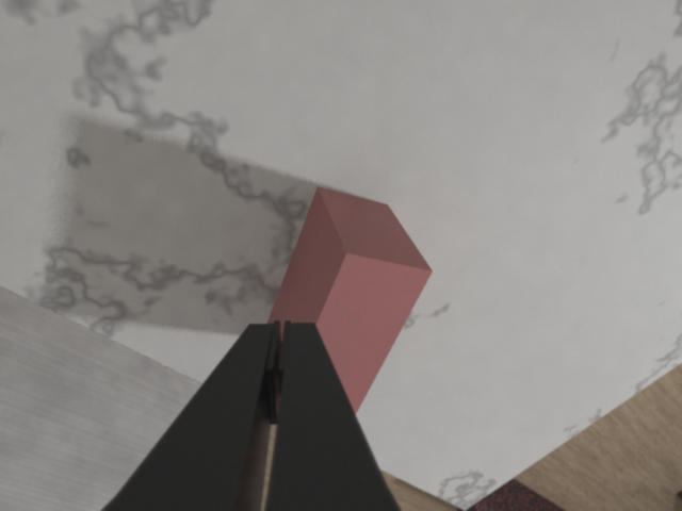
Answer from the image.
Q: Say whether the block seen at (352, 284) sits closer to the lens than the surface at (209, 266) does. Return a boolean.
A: True
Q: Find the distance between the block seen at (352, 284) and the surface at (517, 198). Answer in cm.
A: Around 9.5 cm
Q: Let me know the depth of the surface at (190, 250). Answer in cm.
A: Around 18.1 cm
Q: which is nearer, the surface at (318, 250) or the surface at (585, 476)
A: The surface at (318, 250)
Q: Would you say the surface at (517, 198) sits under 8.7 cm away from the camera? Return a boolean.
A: False
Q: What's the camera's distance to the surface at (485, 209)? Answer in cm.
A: Around 20.1 cm
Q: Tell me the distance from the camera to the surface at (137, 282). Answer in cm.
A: Around 18.3 cm
